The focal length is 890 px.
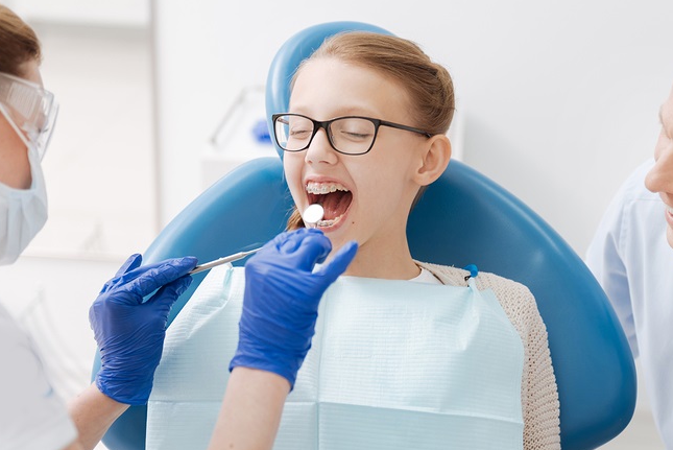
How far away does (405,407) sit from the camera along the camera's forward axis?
1.22 metres

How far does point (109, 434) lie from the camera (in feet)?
4.45

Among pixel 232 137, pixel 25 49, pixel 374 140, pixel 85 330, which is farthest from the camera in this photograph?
pixel 85 330

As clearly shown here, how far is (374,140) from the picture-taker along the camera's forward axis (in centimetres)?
132

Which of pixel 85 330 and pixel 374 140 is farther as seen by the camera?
pixel 85 330

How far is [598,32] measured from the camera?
2442mm

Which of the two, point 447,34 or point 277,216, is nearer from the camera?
point 277,216

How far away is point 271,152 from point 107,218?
82cm

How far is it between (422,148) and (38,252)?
75.7 inches

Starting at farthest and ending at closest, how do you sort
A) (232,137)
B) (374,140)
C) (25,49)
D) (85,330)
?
1. (85,330)
2. (232,137)
3. (374,140)
4. (25,49)

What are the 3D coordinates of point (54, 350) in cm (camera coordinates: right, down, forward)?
(-96, 43, 305)

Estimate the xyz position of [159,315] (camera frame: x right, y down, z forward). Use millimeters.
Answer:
(-252, 129, 1274)

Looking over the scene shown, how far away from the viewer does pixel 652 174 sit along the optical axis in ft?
4.21

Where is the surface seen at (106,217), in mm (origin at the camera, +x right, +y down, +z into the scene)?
(-733, -23, 2870)

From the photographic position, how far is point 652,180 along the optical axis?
128cm

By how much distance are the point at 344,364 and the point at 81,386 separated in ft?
6.49

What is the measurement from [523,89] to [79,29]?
4.28ft

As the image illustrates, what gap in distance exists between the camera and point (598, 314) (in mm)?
1347

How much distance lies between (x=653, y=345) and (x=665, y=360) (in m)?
0.03

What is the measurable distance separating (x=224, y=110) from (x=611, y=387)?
1.67 metres

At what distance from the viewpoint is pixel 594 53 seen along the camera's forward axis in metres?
2.46

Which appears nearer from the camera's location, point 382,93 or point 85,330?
point 382,93

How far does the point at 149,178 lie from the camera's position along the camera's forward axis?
280 cm
